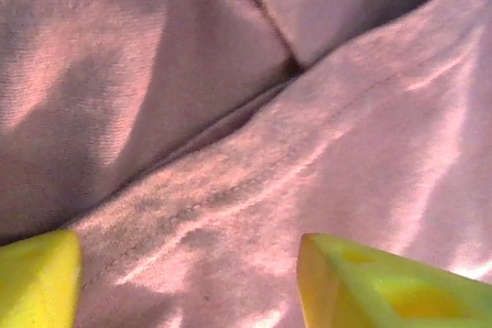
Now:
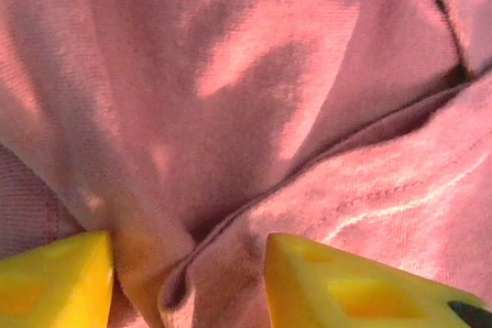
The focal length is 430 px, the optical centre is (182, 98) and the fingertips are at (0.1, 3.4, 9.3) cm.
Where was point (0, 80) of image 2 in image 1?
out of view
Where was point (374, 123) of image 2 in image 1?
[212, 125]
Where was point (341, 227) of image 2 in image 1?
[185, 232]
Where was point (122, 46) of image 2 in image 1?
out of view
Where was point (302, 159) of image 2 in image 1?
[132, 169]
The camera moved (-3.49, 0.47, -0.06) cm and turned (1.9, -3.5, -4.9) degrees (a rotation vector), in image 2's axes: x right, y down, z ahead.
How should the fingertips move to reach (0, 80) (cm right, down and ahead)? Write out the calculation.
In image 1: out of view, so can't triangulate
Estimated depth ≈ 8.2 cm
Right of the camera = (x − centre x) × depth / focal length = (0 − 182) × 8.2 / 430 = -3.5 cm
Down from the camera = (y − centre y) × depth / focal length = (80 − 98) × 8.2 / 430 = -0.3 cm
Offset = (right, down, depth) − fingertips = (-3.5, -0.3, 8.2) − (0.1, 3.4, 9.3) = (-3.6, -3.7, -1.1) cm
Between the fingers? no
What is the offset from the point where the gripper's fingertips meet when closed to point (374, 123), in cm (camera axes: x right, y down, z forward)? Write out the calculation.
In image 1: (212, 125)
Lens distortion: small
Without the rotation = (212, 125) rotated by (-1.9, 3.5, 4.9) degrees = (236, 143)
Shift in x = 236 − 374 = -138 px
Pixels from centre = 236 − 182 = 54 px
Depth = (focal length × move right − pixels from centre × move ahead) / shift = (430 × (-3.49) − 54 × (-0.06)) / (-138) = (-1500.7 − (-3.24)) / (-138) = -1497.46 / (-138) = 10.9 cm
Right of the camera = (x − centre x) × depth / focal length = (374 − 182) × 10.9 / 430 = 4.9 cm
Down from the camera = (y − centre y) × depth / focal length = (123 − 98) × 10.9 / 430 = 0.6 cm
Offset = (right, down, depth) − fingertips = (4.9, 0.6, 10.9) − (0.1, 3.4, 9.3) = (4.8, -2.8, 1.6) cm
Between the fingers? no
